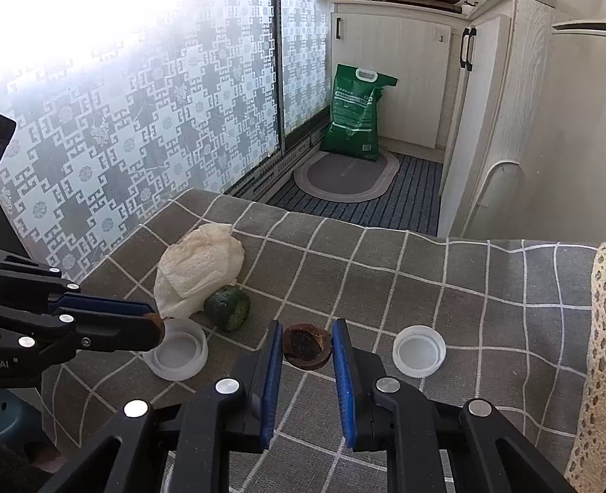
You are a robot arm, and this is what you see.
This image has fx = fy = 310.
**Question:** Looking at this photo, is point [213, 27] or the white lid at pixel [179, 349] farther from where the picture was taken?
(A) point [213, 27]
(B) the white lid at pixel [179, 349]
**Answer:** A

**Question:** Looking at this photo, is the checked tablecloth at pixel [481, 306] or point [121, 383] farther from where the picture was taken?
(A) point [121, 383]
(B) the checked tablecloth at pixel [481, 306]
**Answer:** B

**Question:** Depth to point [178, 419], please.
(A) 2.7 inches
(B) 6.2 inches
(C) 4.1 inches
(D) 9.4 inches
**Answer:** A

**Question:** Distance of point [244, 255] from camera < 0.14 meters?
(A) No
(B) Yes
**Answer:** A

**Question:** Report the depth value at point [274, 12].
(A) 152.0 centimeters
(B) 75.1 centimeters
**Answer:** B

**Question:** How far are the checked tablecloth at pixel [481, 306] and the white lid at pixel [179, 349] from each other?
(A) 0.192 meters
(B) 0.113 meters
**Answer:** A

